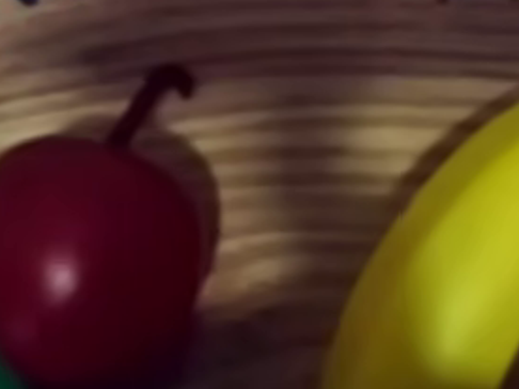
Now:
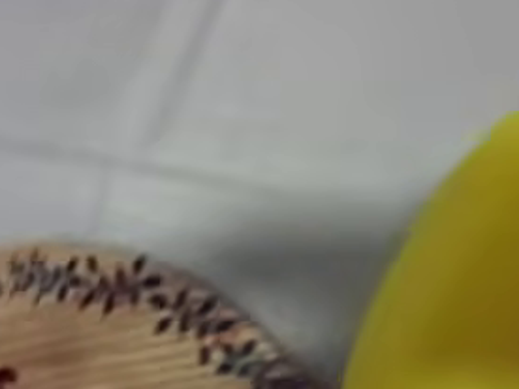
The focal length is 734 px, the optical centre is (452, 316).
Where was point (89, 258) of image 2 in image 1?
out of view
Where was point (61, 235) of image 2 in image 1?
out of view
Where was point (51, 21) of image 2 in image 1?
out of view
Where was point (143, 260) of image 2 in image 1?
out of view
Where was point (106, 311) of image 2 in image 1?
out of view
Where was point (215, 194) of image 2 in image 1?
out of view
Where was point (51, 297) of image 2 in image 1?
out of view
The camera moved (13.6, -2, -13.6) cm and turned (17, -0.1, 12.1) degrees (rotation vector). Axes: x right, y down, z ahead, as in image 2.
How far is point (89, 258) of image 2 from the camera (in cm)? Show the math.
Same point in image 1: out of view, so can't triangulate
Depth by eye ≈ 28.1 cm
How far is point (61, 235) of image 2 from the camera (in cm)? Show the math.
Same point in image 1: out of view, so can't triangulate
Depth by eye ≈ 29.3 cm
